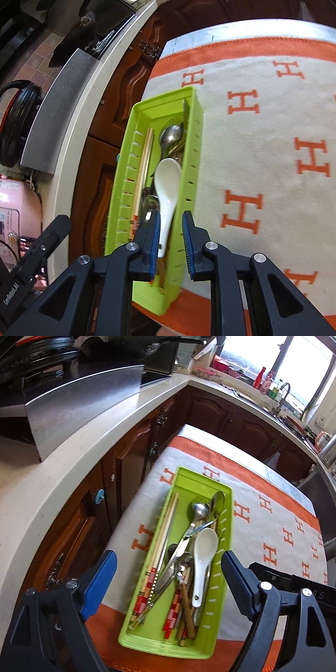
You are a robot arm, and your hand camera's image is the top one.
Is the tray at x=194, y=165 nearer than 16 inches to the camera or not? Yes
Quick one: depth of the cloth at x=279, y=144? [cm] 15.3 centimetres
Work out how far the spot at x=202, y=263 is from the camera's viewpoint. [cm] 6.8 centimetres
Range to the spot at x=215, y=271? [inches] 2.3 inches
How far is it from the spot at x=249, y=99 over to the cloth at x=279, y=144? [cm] 8.1 centimetres
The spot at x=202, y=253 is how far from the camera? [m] 0.073 metres
